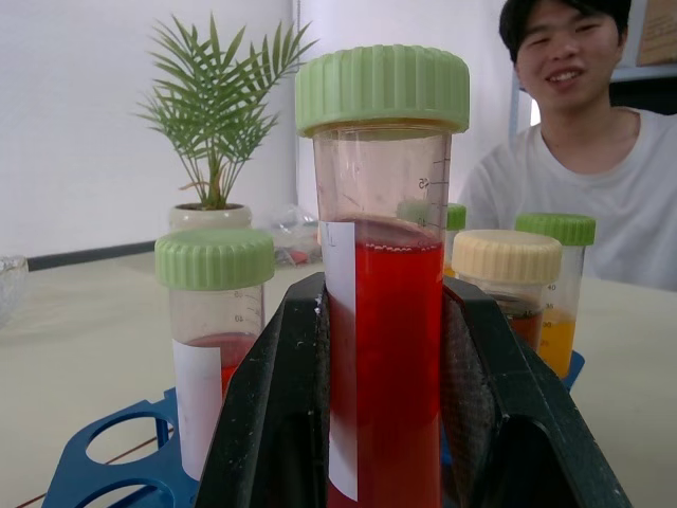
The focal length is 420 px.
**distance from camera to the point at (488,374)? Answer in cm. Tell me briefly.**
Somewhere near 6.1 cm.

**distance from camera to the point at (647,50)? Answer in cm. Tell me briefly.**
Somewhere near 98.4 cm.

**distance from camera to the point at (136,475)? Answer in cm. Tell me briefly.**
Somewhere near 13.0 cm.

